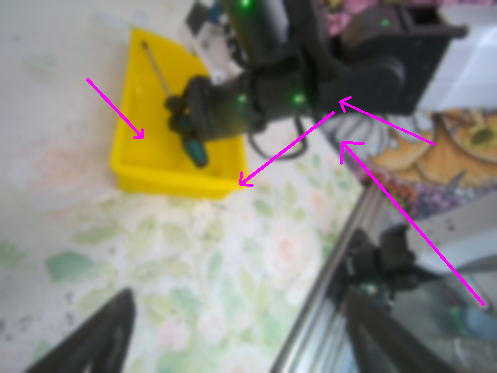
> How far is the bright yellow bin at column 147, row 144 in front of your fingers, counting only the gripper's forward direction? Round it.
28 centimeters
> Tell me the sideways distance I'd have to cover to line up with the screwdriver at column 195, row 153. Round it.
Left: 6 centimeters
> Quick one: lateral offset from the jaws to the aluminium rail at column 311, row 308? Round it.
Right: 12 centimeters
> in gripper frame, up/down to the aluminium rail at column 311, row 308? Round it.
Down: 27 centimeters
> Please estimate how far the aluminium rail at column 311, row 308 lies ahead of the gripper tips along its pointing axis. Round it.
18 centimeters
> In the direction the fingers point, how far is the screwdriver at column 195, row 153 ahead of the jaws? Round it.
23 centimeters
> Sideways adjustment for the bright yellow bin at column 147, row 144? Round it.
Left: 15 centimeters
